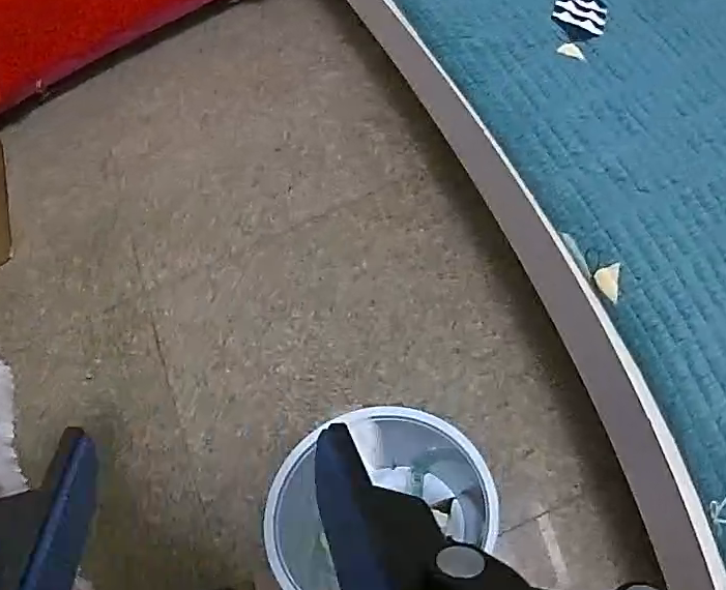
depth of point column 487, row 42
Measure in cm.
65.8

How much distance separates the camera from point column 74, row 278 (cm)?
111.9

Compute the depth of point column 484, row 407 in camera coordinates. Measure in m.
0.928

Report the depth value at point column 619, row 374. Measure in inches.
21.4

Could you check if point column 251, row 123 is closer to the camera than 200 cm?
yes

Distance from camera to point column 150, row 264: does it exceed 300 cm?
no

